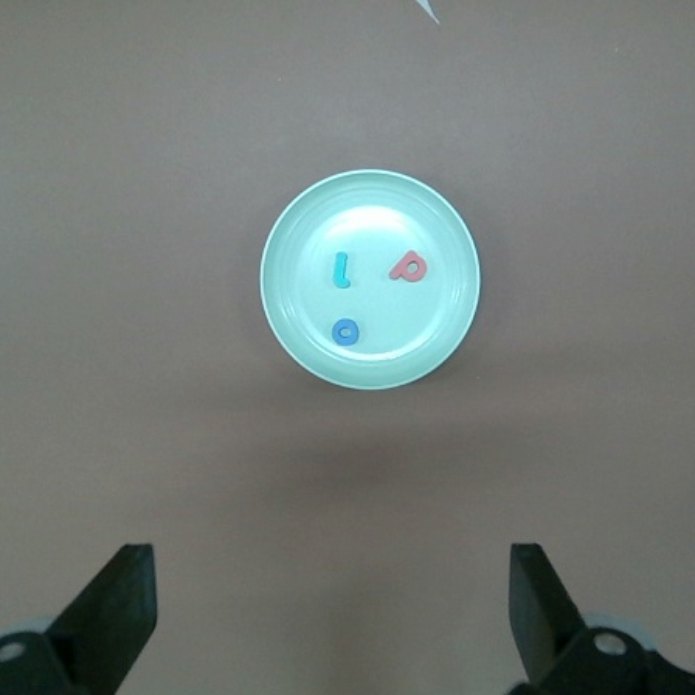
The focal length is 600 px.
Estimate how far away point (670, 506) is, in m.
0.592
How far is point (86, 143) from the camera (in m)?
0.553
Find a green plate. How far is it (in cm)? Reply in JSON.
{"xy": [369, 264], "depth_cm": 55.8}
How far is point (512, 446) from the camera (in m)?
0.586
